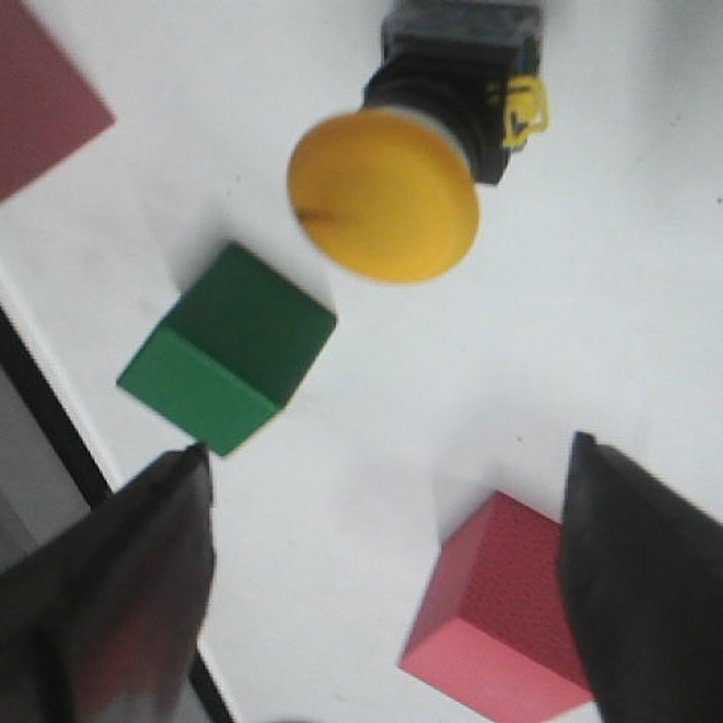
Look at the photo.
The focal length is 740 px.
Prompt: What's the minimum gripper opening that fits around the green cube near [228, 350], in millimetres?
Response: 46

Prompt: In three-dimensional space, how far apart are the pink cube near [502, 610] and the green cube near [228, 350], in millimetres?
Response: 131

Prompt: How far off is the pink cube near [502, 610] from whoever took this picture, in millimetres?
Response: 259

